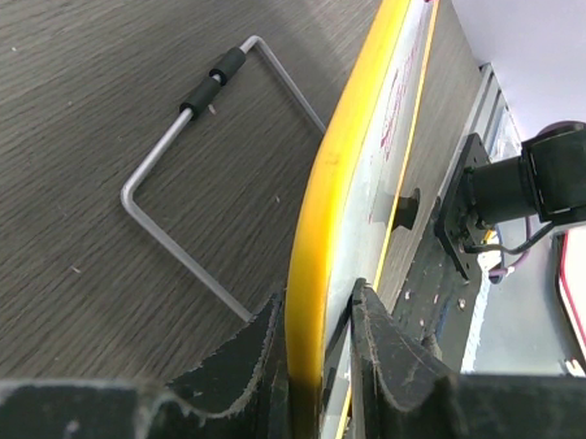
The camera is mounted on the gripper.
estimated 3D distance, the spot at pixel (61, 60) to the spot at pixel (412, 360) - 19.3cm
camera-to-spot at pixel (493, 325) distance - 51.5cm
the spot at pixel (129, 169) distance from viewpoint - 22.7cm
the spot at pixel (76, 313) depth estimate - 19.4cm
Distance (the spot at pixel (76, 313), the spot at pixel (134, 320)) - 2.4cm
